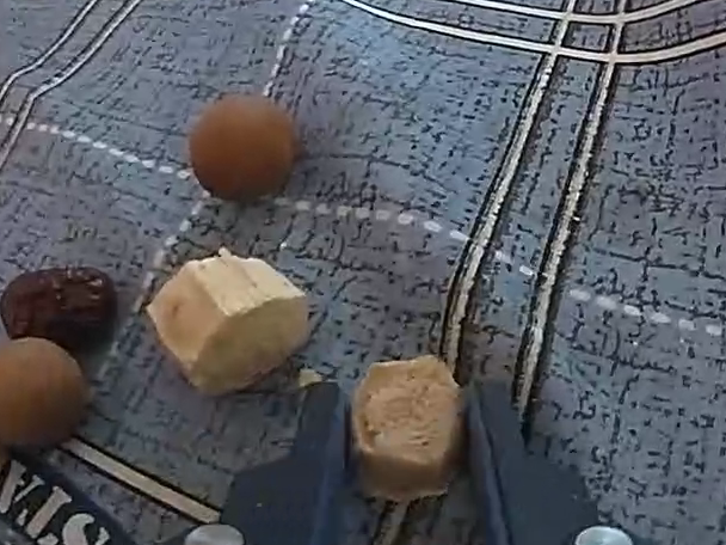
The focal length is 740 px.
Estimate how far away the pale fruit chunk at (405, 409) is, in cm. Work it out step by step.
Physical size ≈ 2.3 cm
Opposite edges: (397, 360), (420, 498)
Size in pixels = √((420 - 397)² + (498 - 360)²) = 140 px
Depth = focal length · physical size / size in pixels = 740 · 2.3 / 140 = 12.2 cm
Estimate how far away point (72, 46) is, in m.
0.212
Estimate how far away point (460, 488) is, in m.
0.116
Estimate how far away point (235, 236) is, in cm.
15.7
